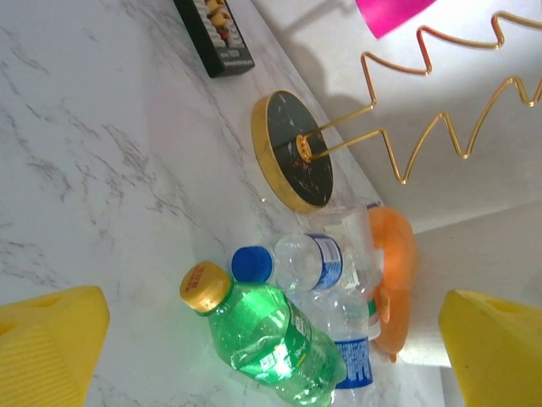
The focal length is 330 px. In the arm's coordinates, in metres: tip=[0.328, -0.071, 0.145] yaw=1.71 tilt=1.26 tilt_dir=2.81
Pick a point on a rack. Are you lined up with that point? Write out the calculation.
Rack: pixel (295, 152)
Spot straight below the gripper: (57, 333)
Offset right in the picture ≈ 0.188 m
Offset up in the picture ≈ 0.218 m
Picture right, in the arm's axes = (cos(yaw), sin(yaw)) = (cos(1.71), sin(1.71)) = (-0.139, 0.990)
Picture up, in the arm's axes = (-sin(yaw), cos(yaw)) = (-0.990, -0.139)
Move = offset right * picture right + offset up * picture up = 0.188 * (-0.139, 0.990) + 0.218 * (-0.990, -0.139) = (-0.242, 0.156) m
Goal = tip + move = (0.328, -0.071) + (-0.242, 0.156) = (0.086, 0.085) m
Length of the move = sqrt((-0.242)^2 + 0.156^2) = 0.288 m
Lined up (within 0.02 m)? 0.288 >= 0.02, so no
